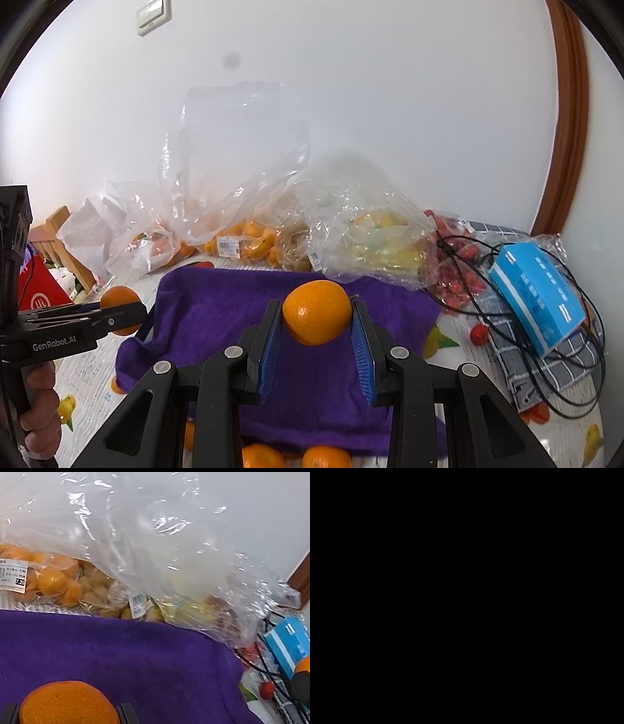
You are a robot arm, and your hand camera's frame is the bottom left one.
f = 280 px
Find the real distance, not the image one, between the purple towel @ (73, 651) and the spot at (90, 590). (Unit: inches) Roughly is fine. Tell me briefly. ~3 inches
Distance of the purple towel @ (73, 651) from the lens? (Unit: inches) Roughly is fine. Tell me briefly. Approximately 11 inches.
Distance from the spot at (82, 515) to the spot at (281, 555)? (Unit: inches) Roughly is fine. Tell me briefly. approx 22 inches
Find the distance between the spot at (128, 659) and the spot at (158, 624). (Unit: inches) Roughly is fine. Tell me briefly. Looks like 2 inches.
closer one? the spot at (128, 659) / the spot at (281, 555)
Tell me briefly. The spot at (128, 659) is the nearer one.
the camera and the spot at (107, 585) more than 8 inches apart? Yes
Less than 40 inches from the camera: is that where the spot at (291, 517) is? Yes
So which is further, the spot at (158, 624) or the spot at (82, 515)? Tell me briefly. The spot at (158, 624), by depth.
